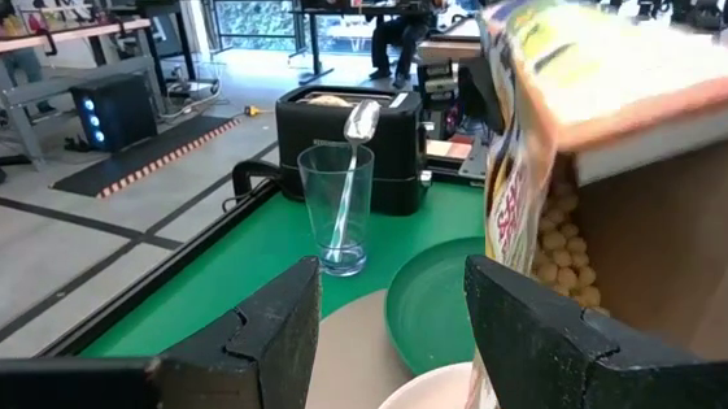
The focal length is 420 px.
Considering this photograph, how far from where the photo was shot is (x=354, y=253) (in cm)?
51.8

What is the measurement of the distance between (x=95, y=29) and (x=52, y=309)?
2.232m

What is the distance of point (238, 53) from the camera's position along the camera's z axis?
5243 millimetres

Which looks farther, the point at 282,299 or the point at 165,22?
the point at 165,22

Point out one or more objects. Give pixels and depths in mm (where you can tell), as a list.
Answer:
- clear glass (335,217)
- spoon (353,159): 506 mm

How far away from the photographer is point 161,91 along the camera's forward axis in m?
3.707

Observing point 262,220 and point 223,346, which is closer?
point 223,346

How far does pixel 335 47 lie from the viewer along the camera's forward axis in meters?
4.680

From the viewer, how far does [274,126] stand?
351.2 cm

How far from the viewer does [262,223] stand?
2.080ft

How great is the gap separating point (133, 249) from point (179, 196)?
55.8 cm

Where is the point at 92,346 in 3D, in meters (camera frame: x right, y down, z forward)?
(-0.285, 0.149, 0.432)

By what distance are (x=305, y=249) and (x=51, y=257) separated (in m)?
2.058

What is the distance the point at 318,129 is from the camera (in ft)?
2.002

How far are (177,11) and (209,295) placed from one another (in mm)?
4154

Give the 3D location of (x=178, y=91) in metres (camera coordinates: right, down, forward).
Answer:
(-1.839, -1.118, 4.093)

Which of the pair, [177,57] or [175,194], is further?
[177,57]

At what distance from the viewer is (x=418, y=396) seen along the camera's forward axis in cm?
28.0
